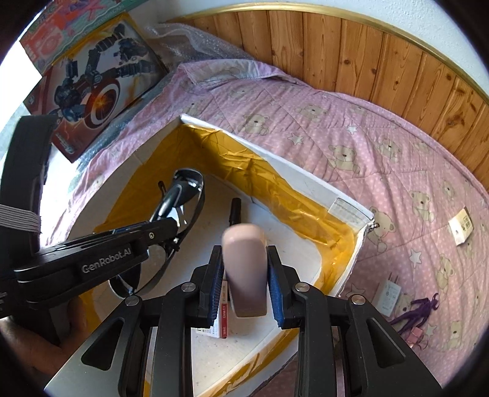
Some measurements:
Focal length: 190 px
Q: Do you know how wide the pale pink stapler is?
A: Best guess: 2.2 cm.
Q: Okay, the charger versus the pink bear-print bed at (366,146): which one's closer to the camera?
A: The closer one is the charger.
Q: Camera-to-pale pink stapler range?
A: Its depth is about 9.2 cm.
